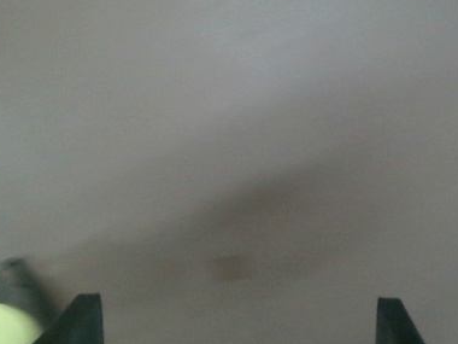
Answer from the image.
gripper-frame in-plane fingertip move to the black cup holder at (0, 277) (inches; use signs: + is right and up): (-9.5, -4.0)
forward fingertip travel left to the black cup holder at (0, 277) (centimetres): 25.9
